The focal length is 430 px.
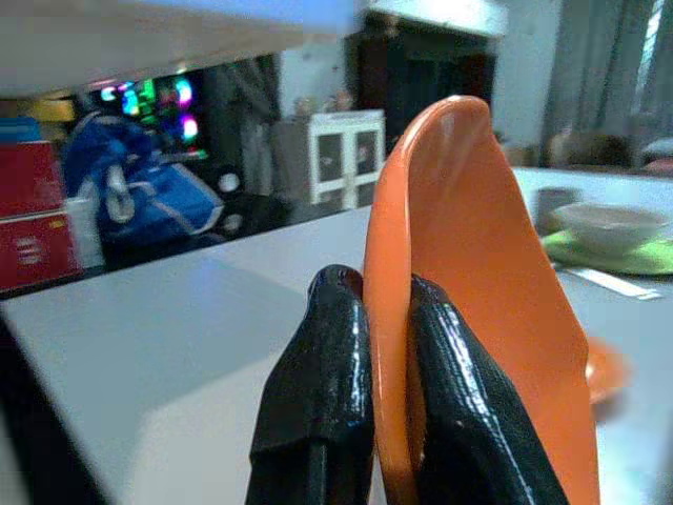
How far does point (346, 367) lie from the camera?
62 millimetres

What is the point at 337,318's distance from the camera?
0.228 ft

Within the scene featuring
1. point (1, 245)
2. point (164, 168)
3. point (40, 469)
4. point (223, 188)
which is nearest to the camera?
point (40, 469)

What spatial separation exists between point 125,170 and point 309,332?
2.815 feet

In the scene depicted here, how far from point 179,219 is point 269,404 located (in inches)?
33.63

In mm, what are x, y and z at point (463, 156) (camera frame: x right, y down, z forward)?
(44, -35, 153)

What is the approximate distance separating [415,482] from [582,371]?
18.0 centimetres

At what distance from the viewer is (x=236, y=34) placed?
0.738 feet

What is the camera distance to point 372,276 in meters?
0.078

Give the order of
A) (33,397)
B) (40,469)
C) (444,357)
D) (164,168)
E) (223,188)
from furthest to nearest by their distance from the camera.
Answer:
(223,188), (164,168), (33,397), (40,469), (444,357)

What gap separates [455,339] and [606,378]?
1.189 feet

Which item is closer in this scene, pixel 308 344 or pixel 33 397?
pixel 308 344

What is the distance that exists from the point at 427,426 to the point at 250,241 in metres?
0.788

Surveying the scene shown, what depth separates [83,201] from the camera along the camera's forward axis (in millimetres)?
697

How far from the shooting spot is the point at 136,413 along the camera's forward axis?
354 mm

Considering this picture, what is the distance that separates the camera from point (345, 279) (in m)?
0.081

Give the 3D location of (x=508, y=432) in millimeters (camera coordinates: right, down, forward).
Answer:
(23, 25, 59)

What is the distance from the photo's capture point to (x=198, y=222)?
89.5 centimetres

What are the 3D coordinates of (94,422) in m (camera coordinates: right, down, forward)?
(-0.200, 0.138, 0.347)

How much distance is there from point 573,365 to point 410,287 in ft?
0.557

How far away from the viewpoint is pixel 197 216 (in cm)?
89.0

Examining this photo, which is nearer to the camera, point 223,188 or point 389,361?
point 389,361
